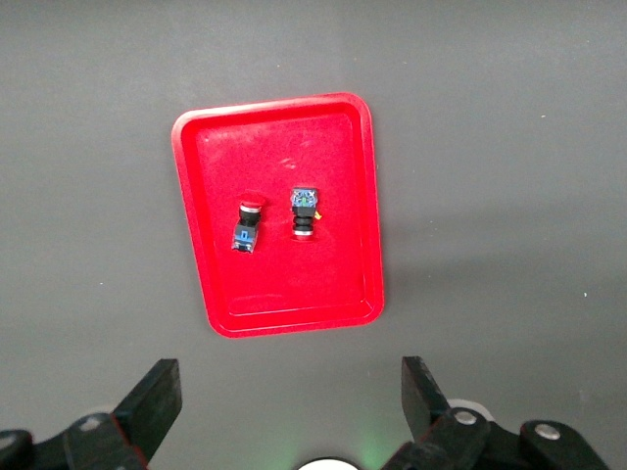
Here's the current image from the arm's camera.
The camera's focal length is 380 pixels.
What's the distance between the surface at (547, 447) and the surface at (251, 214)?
~46.5 cm.
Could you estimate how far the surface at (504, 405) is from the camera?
~64.8 cm.
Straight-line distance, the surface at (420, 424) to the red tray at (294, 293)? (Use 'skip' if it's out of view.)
~47.2 cm.
